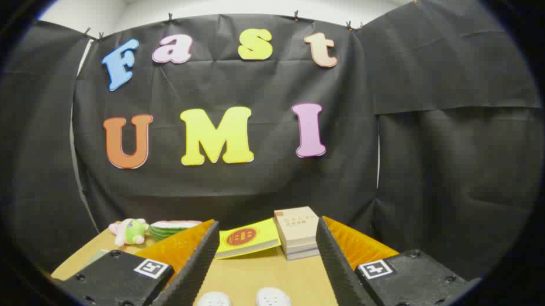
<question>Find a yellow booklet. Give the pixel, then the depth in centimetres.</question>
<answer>(247,239), 65.0 centimeters</answer>
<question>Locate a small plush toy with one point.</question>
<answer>(129,231)</answer>
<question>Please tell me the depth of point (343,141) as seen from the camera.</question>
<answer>105.7 centimeters</answer>
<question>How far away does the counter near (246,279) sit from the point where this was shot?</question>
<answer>50.5 centimeters</answer>
